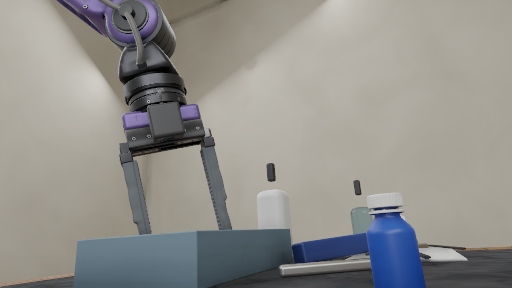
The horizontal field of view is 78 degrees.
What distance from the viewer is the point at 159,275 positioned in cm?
28.6

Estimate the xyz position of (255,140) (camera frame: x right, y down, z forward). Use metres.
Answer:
(-0.003, -0.021, 1.891)

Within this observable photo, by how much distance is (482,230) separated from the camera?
51.66 inches

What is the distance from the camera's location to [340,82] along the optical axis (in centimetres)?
173.6

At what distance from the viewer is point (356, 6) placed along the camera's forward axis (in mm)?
1797

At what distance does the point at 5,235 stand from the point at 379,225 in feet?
5.669

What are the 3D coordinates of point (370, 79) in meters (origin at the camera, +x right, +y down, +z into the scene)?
(0.605, -0.341, 1.666)

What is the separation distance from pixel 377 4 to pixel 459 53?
0.512 metres

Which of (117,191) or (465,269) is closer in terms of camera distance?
(465,269)

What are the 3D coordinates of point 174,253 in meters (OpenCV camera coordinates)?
(-0.074, 0.099, 0.284)

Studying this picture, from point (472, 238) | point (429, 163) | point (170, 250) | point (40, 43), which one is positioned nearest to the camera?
point (170, 250)

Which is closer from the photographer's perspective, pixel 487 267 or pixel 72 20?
pixel 487 267

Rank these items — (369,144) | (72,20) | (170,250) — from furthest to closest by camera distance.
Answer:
(72,20), (369,144), (170,250)

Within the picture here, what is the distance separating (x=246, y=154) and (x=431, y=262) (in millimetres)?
1555

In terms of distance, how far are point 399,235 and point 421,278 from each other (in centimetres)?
2.6

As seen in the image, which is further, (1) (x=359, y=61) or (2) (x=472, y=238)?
(1) (x=359, y=61)

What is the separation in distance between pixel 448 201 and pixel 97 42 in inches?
85.93

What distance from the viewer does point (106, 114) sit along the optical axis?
6.570 ft

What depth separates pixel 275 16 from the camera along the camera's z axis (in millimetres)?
2034

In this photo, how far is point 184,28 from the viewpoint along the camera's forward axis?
2386 millimetres

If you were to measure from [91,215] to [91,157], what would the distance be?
1.096 feet

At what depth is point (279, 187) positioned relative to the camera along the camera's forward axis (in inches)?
69.09

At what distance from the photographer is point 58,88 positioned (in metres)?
1.743
